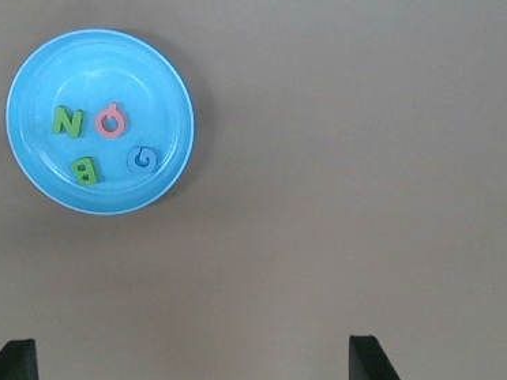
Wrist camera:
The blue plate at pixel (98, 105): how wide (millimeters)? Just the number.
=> 196
